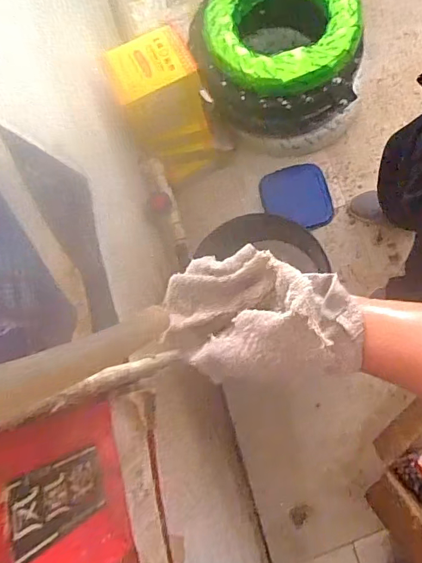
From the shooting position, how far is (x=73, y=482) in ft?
1.768

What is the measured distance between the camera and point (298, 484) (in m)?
1.291

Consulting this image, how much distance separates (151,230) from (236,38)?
1.769ft

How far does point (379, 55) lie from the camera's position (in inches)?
50.69

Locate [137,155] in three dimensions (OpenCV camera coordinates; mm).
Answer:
(-180, -342, 1122)

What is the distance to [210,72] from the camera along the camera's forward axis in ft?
3.368

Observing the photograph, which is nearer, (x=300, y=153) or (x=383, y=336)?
(x=383, y=336)

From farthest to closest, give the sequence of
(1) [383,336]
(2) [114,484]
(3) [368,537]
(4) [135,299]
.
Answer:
(3) [368,537], (4) [135,299], (2) [114,484], (1) [383,336]

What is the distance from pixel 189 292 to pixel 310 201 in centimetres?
93.4

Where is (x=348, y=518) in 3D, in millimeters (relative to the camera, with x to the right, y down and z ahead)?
(382, 595, 1237)

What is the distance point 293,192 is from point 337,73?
39.1cm

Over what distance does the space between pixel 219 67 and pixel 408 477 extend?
1067 millimetres

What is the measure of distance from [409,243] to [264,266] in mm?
968

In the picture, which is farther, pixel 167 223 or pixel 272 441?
pixel 272 441

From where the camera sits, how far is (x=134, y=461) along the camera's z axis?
658 mm

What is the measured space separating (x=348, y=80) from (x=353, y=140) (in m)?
0.271

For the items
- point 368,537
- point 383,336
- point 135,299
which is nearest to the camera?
point 383,336

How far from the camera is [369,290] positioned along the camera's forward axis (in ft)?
4.000

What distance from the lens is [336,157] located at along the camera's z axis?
126.4 cm

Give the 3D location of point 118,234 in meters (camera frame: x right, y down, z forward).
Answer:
(-0.209, -0.135, 1.099)

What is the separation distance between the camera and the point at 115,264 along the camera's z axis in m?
1.084

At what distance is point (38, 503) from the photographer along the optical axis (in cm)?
48.6

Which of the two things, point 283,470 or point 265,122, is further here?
point 283,470
